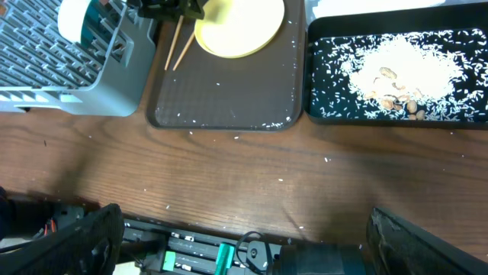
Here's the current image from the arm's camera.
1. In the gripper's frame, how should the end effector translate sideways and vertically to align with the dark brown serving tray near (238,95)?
It's 9 millimetres to the left and 47 millimetres down.
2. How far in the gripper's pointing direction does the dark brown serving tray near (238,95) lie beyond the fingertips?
That'd be 367 millimetres.
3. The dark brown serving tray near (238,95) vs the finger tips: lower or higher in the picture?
The dark brown serving tray near (238,95) is higher in the picture.
